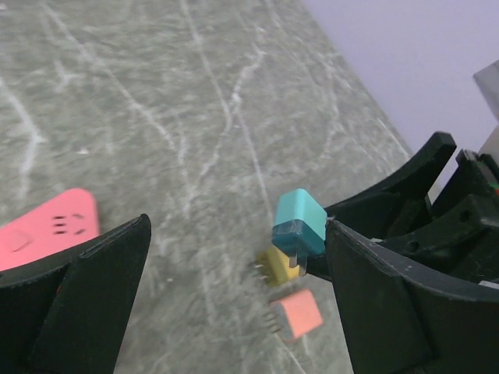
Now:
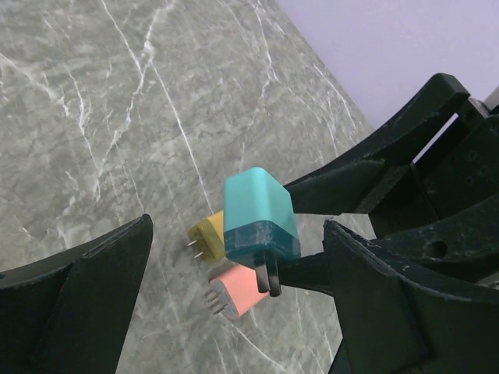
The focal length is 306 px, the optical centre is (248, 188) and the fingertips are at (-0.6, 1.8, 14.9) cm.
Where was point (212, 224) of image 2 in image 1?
[276, 251]
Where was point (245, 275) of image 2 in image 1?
[302, 301]
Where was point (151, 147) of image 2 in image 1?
[231, 180]
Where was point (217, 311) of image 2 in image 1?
[273, 331]
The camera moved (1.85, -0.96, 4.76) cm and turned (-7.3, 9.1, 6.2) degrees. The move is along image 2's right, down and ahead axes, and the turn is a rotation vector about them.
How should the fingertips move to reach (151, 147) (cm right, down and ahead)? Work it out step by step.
Same point in image 1: (231, 180)
Lens distortion: small
Without the rotation = (231, 180) rotated by (7.3, -9.1, -6.2) degrees = (178, 145)
Disparity in x = 178 - 151 = 27 px
Pixels from centre = 178 - 248 = -70 px
Depth = (focal length * move right - pixels from centre * move ahead) / disparity = (306 * 1.85 - (-70) * 4.76) / 27 = (566.1 - (-333.2)) / 27 = 899.3 / 27 = 33.3 cm
Right of the camera = (x - centre x) * depth / focal length = (151 - 248) * 33.3 / 306 = -10.6 cm
Down from the camera = (y - centre y) * depth / focal length = (147 - 188) * 33.3 / 306 = -4.5 cm
From the fingertips = (right, down, depth) - fingertips = (-10.6, -4.5, 33.3) - (-0.6, 1.8, 14.9) = (-10.0, -6.3, 18.4) cm
Between the fingers? no
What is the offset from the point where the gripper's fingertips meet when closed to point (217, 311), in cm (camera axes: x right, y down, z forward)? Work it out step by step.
Same point in image 1: (273, 331)
Lens distortion: small
Without the rotation = (273, 331) rotated by (7.3, -9.1, -6.2) degrees = (237, 285)
Disparity in y = 285 - 311 = -26 px
Pixels from centre = 285 - 188 = 97 px
Depth = (focal length * move down - pixels from centre * move ahead) / disparity = (306 * (-0.96) - 97 * 4.76) / (-26) = (-293.76 - 461.72) / (-26) = -755.48 / (-26) = 29.1 cm
Right of the camera = (x - centre x) * depth / focal length = (217 - 248) * 29.1 / 306 = -2.9 cm
Down from the camera = (y - centre y) * depth / focal length = (311 - 188) * 29.1 / 306 = 11.7 cm
From the fingertips = (right, down, depth) - fingertips = (-2.9, 11.7, 29.1) - (-0.6, 1.8, 14.9) = (-2.3, 9.9, 14.2) cm
Between the fingers? no
